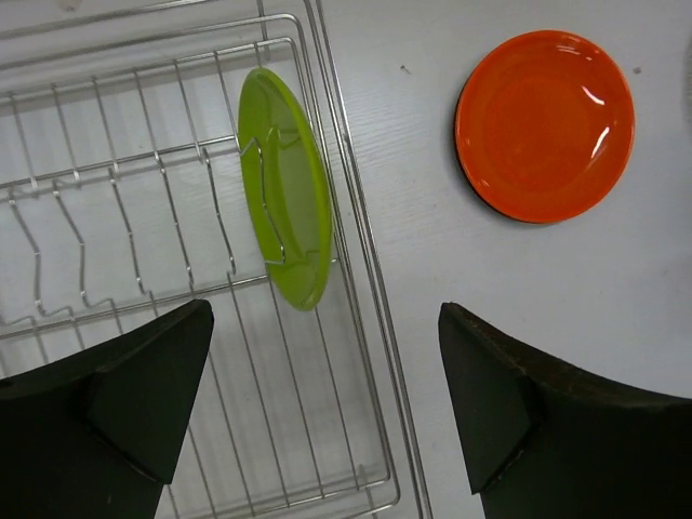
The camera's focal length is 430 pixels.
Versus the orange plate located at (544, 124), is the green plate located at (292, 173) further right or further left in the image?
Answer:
Left
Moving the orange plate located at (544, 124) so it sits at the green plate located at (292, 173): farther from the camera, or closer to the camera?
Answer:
Closer
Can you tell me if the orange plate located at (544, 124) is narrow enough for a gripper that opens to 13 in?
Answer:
Yes
